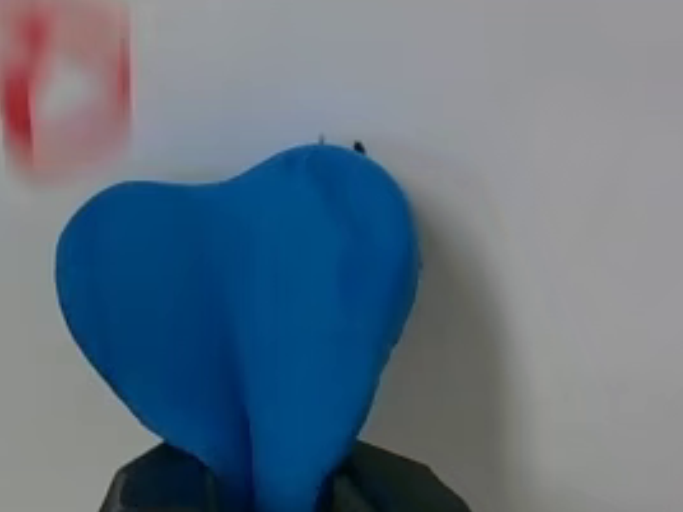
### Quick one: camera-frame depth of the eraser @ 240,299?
3.7 in

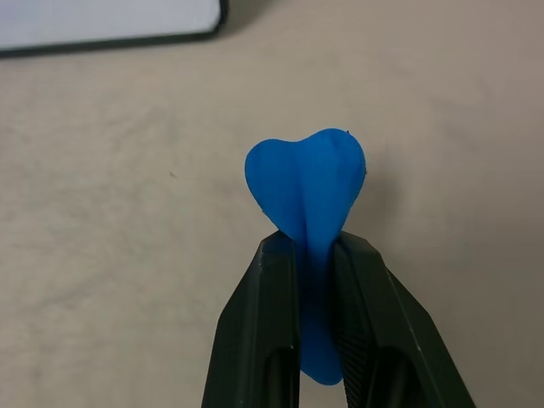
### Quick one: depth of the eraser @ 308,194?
3.5 in

